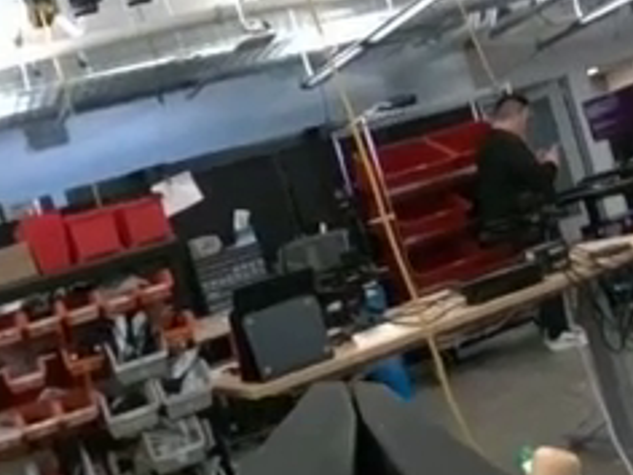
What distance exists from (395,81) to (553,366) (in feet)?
6.15

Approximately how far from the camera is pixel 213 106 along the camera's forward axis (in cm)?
497.4

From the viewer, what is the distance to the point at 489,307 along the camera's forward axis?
2.70 m

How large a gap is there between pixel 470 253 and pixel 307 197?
121.5 cm

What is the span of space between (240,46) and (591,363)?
2.70 metres

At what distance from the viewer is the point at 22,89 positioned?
4603mm

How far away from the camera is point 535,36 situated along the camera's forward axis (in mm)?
5299

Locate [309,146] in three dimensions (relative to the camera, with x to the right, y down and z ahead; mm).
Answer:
(-48, -530, 5056)

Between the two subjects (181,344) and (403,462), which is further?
(181,344)

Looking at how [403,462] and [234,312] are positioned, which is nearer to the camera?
[403,462]

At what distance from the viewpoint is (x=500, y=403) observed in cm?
417.7

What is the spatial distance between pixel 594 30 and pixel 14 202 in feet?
11.77

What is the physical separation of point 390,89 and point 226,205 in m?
1.19

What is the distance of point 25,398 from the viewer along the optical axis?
2299 millimetres

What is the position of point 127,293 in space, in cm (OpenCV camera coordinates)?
(-53.0, 15.8, 236.4)

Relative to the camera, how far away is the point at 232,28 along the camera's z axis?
4.84 metres

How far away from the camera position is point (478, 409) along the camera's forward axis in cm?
418.2

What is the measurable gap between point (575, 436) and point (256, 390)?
1666 mm

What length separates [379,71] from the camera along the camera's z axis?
5.15 metres

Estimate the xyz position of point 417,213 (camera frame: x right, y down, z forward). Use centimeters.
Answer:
(48.0, -11.4, 422.2)
